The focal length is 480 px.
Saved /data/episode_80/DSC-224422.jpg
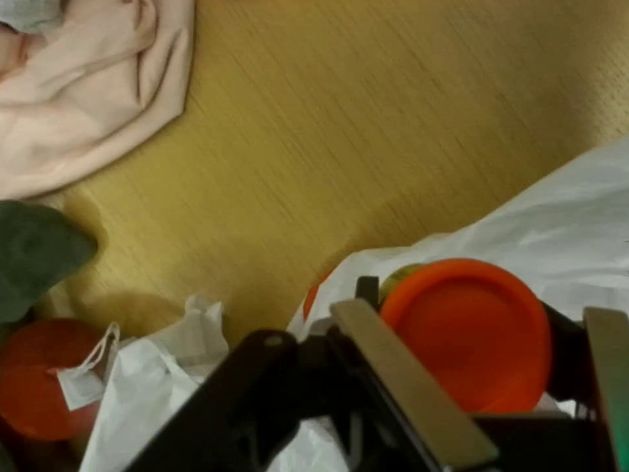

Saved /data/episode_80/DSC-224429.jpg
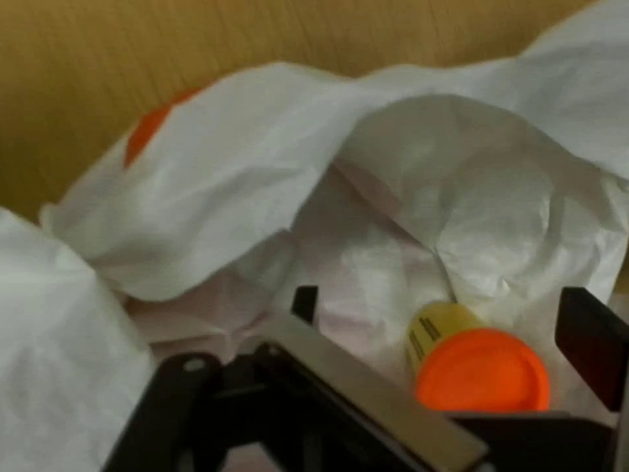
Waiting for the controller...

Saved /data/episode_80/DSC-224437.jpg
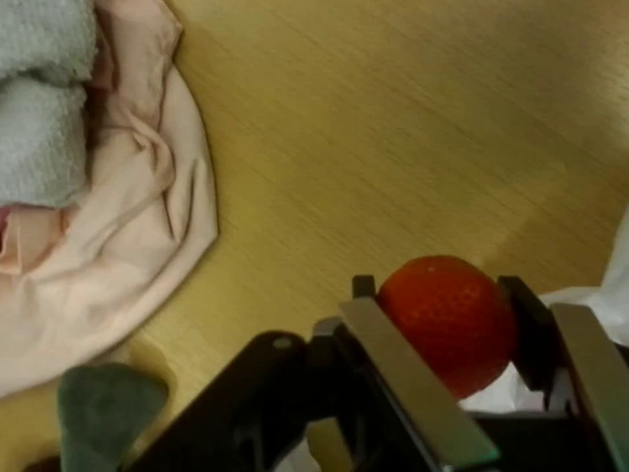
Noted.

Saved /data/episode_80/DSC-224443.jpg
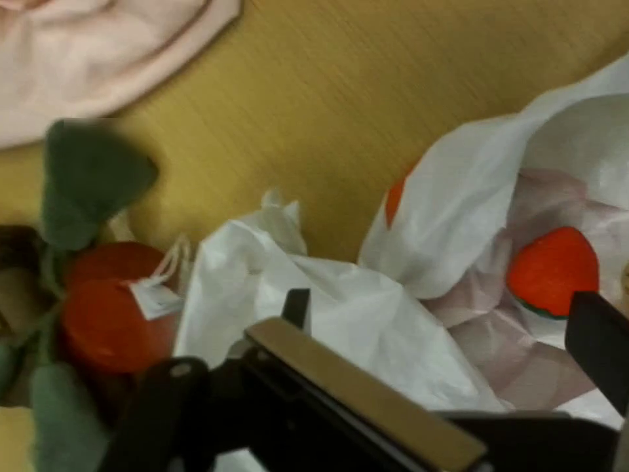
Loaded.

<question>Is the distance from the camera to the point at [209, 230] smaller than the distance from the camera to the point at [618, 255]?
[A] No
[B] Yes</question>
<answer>A</answer>
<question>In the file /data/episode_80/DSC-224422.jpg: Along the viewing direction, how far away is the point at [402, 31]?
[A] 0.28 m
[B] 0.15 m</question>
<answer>A</answer>
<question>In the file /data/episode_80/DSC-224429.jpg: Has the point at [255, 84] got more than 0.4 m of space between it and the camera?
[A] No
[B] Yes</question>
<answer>A</answer>
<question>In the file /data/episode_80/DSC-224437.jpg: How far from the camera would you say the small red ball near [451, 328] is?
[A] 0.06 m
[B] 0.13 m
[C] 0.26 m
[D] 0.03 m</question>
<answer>B</answer>
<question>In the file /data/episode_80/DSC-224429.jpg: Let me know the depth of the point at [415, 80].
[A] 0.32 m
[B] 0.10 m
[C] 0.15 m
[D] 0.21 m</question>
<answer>C</answer>
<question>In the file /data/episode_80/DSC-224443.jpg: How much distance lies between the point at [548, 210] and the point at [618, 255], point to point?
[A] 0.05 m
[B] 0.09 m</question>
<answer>A</answer>
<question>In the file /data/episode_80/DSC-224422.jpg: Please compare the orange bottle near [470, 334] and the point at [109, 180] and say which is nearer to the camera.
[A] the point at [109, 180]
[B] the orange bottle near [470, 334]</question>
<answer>B</answer>
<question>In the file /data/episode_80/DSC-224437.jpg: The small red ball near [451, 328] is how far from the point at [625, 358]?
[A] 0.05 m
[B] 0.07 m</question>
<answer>A</answer>
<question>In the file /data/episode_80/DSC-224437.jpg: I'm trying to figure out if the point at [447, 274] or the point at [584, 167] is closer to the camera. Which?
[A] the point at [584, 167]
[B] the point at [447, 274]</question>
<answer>B</answer>
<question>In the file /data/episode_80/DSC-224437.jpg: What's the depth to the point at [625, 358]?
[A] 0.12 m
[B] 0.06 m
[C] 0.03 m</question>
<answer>A</answer>
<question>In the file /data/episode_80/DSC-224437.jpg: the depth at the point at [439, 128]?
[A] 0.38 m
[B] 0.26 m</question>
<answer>B</answer>
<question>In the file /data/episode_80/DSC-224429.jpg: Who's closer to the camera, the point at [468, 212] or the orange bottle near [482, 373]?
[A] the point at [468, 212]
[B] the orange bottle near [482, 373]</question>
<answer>B</answer>
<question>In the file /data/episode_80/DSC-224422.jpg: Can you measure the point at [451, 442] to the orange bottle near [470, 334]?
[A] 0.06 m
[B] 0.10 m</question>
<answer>A</answer>
